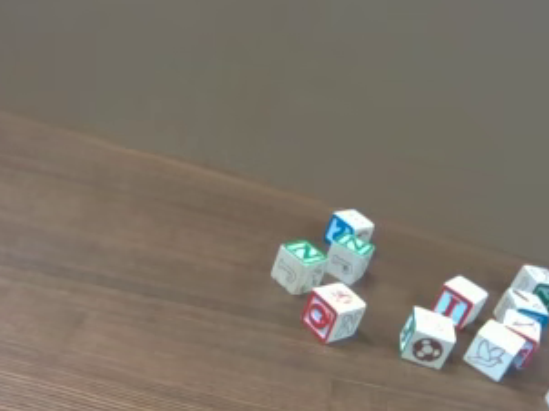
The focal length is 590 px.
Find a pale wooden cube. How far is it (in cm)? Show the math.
Location: (429, 333)
Edge pixels: (402, 329), (453, 347)
Apparent size = √((453 - 402)² + (347 - 329)²) = 54 px
Real size ≈ 3.8 cm
Depth = focal length · real size / apparent size = 590 · 3.8 / 54 = 41.5 cm
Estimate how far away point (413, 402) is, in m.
0.391
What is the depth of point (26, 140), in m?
0.555
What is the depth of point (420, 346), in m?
0.424
